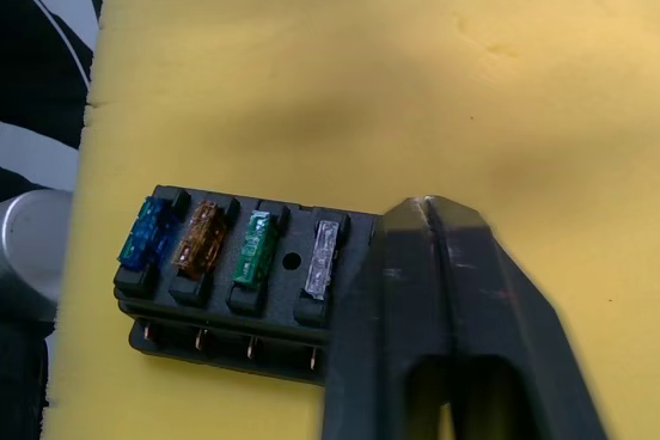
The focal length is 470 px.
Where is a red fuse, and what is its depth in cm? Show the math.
Pixel: (197, 250)
Edges: (186, 275), (219, 206)
Size in the image = √((219 - 186)² + (275 - 206)²) = 76 px
Physical size ≈ 1.9 cm
Distance from the camera = focal length × physical size / size in the image = 470 × 1.9 / 76 = 11.8 cm
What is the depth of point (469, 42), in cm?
19.5
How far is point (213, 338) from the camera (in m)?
0.129
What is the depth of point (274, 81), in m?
0.183
